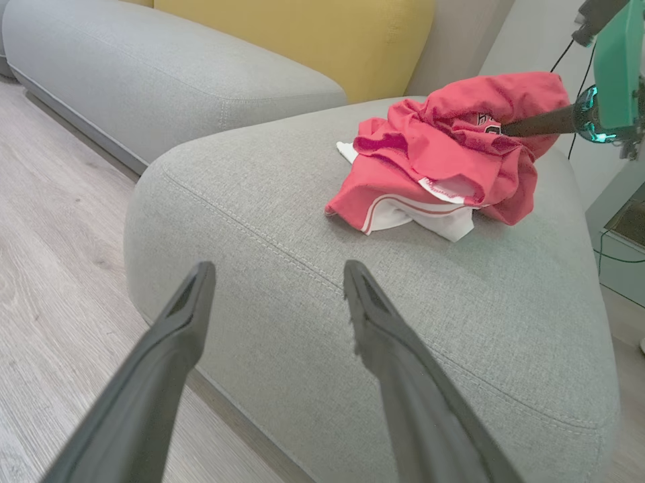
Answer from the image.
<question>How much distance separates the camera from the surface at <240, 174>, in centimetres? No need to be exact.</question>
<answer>approximately 36 cm</answer>
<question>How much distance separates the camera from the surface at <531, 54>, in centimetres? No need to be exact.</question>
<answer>approximately 117 cm</answer>
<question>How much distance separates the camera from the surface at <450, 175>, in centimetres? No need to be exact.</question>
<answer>approximately 30 cm</answer>
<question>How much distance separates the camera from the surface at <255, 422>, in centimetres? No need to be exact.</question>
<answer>approximately 38 cm</answer>
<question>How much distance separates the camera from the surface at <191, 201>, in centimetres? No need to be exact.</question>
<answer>approximately 34 cm</answer>
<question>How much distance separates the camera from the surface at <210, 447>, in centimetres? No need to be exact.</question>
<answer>approximately 45 cm</answer>
